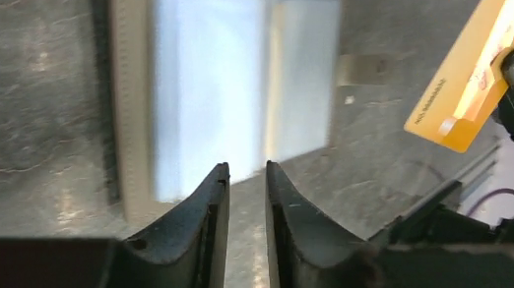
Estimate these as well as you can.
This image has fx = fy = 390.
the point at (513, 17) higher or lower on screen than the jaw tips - higher
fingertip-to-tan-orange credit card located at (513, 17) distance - 151 millimetres
